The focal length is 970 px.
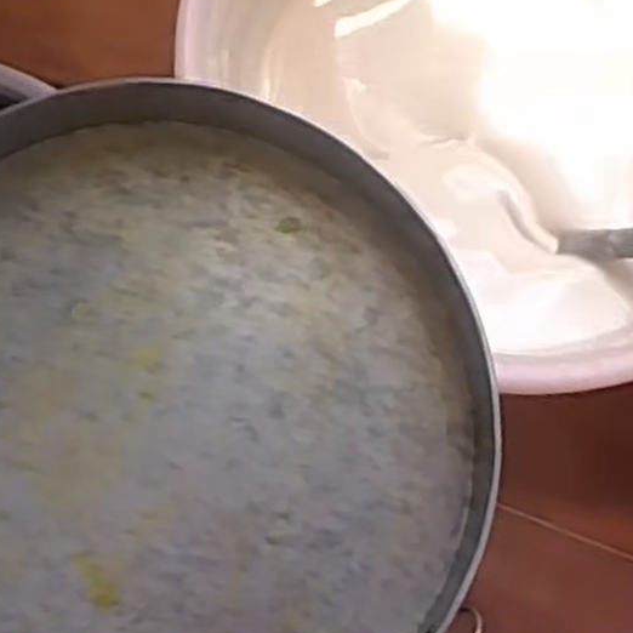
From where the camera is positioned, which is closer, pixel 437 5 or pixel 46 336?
pixel 46 336

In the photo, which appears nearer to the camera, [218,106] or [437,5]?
[218,106]

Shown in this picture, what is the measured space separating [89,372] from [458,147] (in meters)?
0.267

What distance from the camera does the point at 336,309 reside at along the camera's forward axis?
18.83 inches

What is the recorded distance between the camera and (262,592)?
0.447m

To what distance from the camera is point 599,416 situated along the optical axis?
59.8 centimetres

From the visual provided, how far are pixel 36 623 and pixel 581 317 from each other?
33.0 cm

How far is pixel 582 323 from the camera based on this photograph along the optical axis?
0.554 meters

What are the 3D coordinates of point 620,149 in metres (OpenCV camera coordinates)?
(0.169, -0.092, 0.593)

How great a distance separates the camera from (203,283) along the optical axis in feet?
1.586

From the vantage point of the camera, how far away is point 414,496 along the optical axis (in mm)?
459

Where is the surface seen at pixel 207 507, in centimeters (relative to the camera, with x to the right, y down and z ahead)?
(-5.2, 9.2, 45.6)

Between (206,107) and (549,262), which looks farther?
(549,262)

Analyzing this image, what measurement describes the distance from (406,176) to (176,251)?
0.574 ft

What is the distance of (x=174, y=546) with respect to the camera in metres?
0.452

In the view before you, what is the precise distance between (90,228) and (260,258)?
8.6cm

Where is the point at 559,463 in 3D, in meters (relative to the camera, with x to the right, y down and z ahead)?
(0.141, 0.088, 0.593)

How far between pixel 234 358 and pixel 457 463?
116 millimetres

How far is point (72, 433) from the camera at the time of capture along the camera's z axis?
0.464m

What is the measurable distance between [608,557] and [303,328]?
258mm

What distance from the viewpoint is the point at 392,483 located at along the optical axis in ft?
1.506
